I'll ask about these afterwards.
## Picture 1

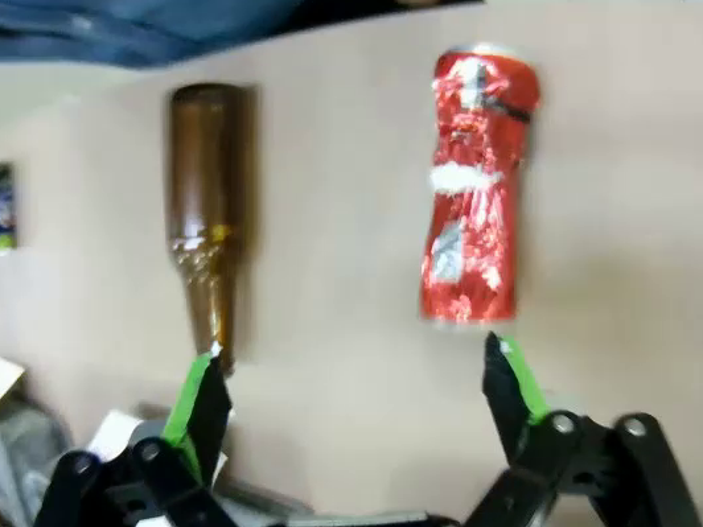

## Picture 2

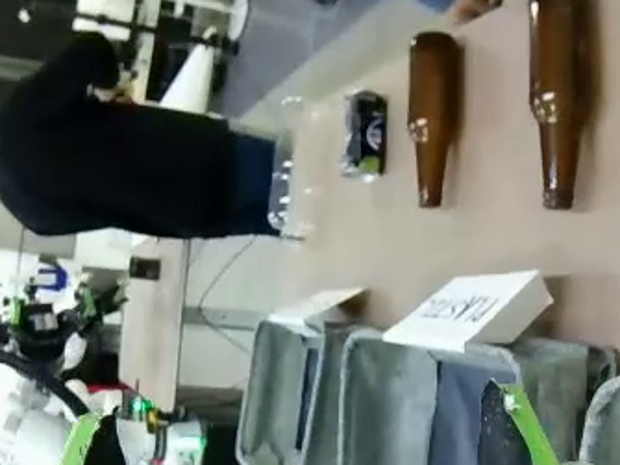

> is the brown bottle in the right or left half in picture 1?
left
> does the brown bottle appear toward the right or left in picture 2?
right
